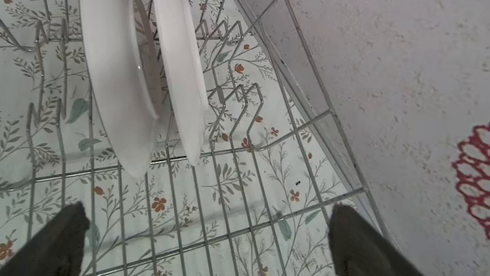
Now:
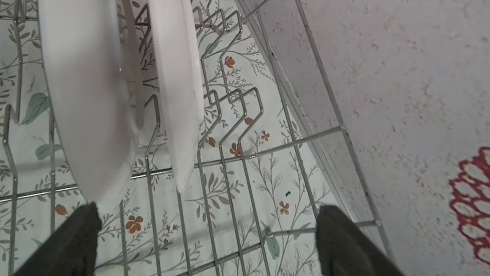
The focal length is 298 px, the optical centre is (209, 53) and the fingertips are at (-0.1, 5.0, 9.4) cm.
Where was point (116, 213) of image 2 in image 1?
[143, 195]
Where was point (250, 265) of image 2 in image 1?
[263, 244]
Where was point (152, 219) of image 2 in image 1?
[174, 201]
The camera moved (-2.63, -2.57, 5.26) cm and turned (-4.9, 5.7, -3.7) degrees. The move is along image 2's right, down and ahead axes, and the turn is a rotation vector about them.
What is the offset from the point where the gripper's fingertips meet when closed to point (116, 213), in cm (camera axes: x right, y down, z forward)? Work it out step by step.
Same point in image 1: (143, 195)
Lens distortion: small
Without the rotation = (143, 195) rotated by (4.9, -5.7, 3.7) degrees = (106, 163)
Parallax in y = 163 - 213 = -50 px
Pixels from centre = 163 - 53 = 110 px
Depth = (focal length * move down - pixels from centre * move ahead) / parallax = (298 * (-2.57) - 110 * 5.26) / (-50) = (-765.86 - 578.6) / (-50) = -1344.46 / (-50) = 26.9 cm
Right of the camera ≈ -8.5 cm
Down from the camera ≈ 13.6 cm
From the fingertips = (right, down, depth) - fingertips = (-8.5, 13.6, 26.9) - (-0.1, 5.0, 9.4) = (-8.4, 8.6, 17.5) cm
Is that point where the fingertips would close? no
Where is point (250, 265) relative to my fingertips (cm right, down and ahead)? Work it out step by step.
Same point in image 1: (263, 244)
Lens distortion: small
Without the rotation = (263, 244) rotated by (4.9, -5.7, 3.7) degrees = (220, 210)
Parallax in y = 210 - 265 = -55 px
Pixels from centre = 210 - 53 = 157 px
Depth = (focal length * move down - pixels from centre * move ahead) / parallax = (298 * (-2.57) - 157 * 5.26) / (-55) = (-765.86 - 825.82) / (-55) = -1591.68 / (-55) = 28.9 cm
Right of the camera ≈ 3.9 cm
Down from the camera ≈ 19.3 cm
From the fingertips = (right, down, depth) - fingertips = (3.9, 19.3, 28.9) - (-0.1, 5.0, 9.4) = (4.0, 14.3, 19.5) cm
Is that point where the fingertips would close? no
